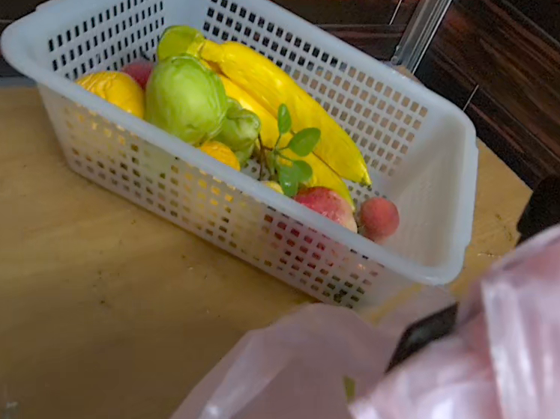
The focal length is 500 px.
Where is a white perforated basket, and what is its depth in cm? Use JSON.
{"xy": [97, 29], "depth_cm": 41.4}
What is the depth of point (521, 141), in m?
0.75
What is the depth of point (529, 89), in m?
0.72
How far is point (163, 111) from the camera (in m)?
0.36
